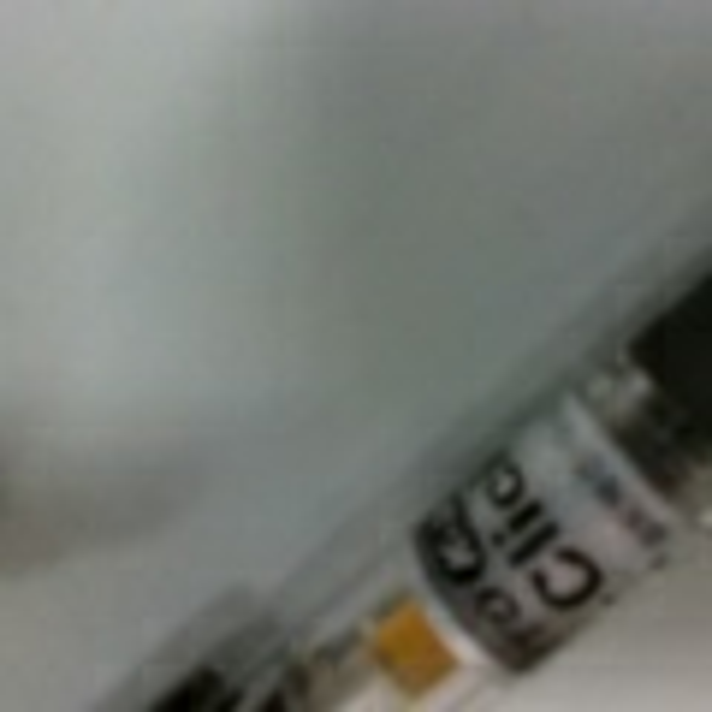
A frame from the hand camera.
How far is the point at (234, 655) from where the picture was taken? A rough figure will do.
0.07 m
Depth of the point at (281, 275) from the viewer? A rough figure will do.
0.06 m
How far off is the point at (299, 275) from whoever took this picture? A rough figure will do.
0.06 m
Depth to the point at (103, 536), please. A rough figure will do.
0.07 m
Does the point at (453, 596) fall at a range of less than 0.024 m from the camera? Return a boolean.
False
